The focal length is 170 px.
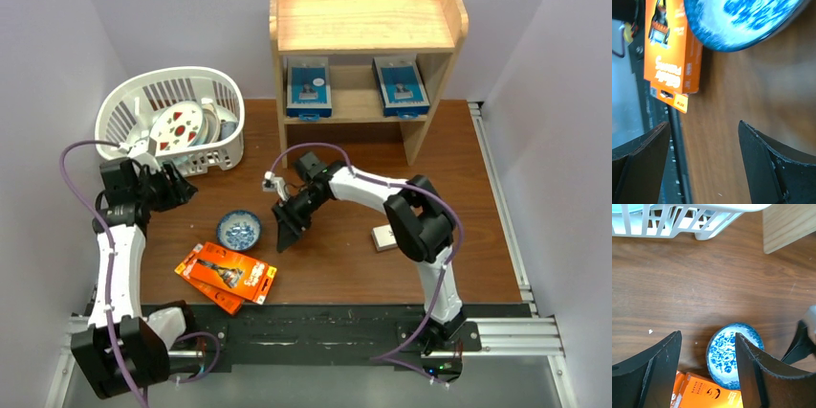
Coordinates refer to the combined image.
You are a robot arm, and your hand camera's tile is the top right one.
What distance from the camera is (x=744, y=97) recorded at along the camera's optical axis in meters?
0.190

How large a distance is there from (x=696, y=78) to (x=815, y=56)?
11.8cm

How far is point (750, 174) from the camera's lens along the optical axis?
11.2cm

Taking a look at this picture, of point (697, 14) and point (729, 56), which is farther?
point (729, 56)

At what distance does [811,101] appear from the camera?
0.144 m

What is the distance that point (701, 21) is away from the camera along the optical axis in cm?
15.9

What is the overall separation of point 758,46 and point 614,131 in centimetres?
56.1

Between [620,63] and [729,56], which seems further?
[620,63]

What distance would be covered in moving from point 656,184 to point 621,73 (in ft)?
1.401

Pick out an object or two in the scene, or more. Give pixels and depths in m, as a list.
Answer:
- orange pack (669, 46): 0.196 m
- blue patterned bowl (753, 21): 0.155 m

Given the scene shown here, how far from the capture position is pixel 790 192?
0.064 m

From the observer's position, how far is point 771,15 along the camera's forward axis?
145mm

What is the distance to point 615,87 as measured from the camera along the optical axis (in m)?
0.497

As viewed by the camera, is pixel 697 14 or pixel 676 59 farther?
pixel 676 59

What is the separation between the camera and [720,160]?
22.8cm

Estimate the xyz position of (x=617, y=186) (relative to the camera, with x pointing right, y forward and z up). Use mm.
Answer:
(-36, 59, -31)

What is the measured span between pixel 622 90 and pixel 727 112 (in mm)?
370

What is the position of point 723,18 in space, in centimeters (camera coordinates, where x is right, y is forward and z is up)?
(1.0, 17.0, 8.4)
